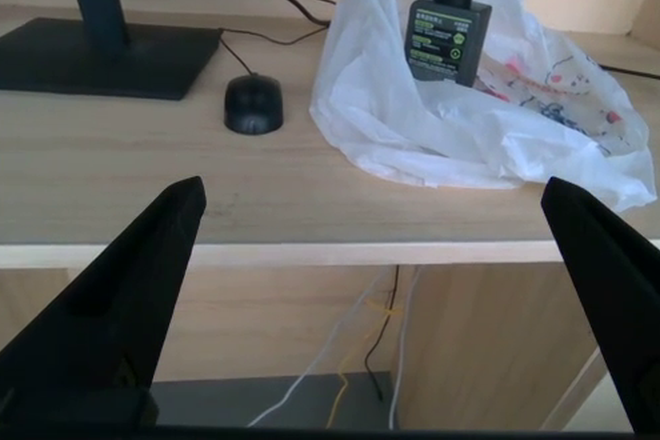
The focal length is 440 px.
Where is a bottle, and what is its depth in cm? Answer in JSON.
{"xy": [450, 20], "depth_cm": 36.8}
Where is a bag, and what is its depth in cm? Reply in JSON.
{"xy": [546, 122], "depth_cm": 26.7}
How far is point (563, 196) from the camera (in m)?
0.12
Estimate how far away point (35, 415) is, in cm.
6.2
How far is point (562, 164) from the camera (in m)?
0.28
